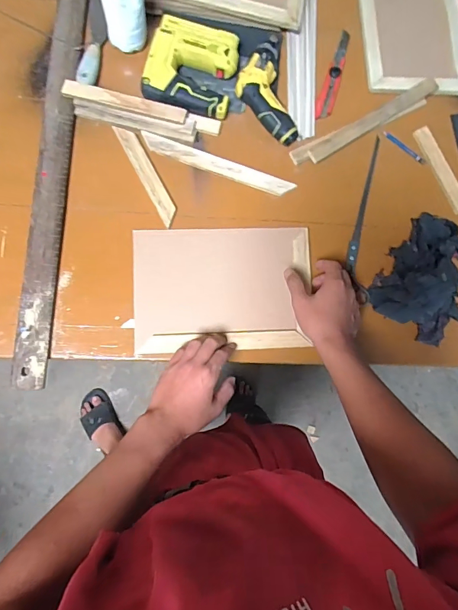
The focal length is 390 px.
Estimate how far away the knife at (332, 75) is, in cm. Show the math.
Edges: (347, 31), (317, 120)
True size across the view ≈ 17.6 cm
Size in pixels = √((347 − 317)² + (120 − 31)²) = 94 px
Depth = focal length × true size ÷ size in pixels = 390 × 17.6 ÷ 94 = 73.0 cm
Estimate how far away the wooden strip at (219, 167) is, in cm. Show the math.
Edges: (143, 139), (290, 191)
True size across the view ≈ 27.7 cm
Size in pixels = √((290 − 143)² + (191 − 139)²) = 156 px
Depth = focal length × true size ÷ size in pixels = 390 × 27.7 ÷ 156 = 69.2 cm
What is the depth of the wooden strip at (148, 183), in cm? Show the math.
Edges: (117, 126), (171, 226)
True size across the view ≈ 19.5 cm
Size in pixels = √((171 − 117)² + (226 − 126)²) = 114 px
Depth = focal length × true size ÷ size in pixels = 390 × 19.5 ÷ 114 = 66.7 cm
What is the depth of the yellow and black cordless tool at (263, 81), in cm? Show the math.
Edges: (263, 42), (284, 146)
True size across the view ≈ 18.9 cm
Size in pixels = √((284 − 263)² + (146 − 42)²) = 106 px
Depth = focal length × true size ÷ size in pixels = 390 × 18.9 ÷ 106 = 69.5 cm
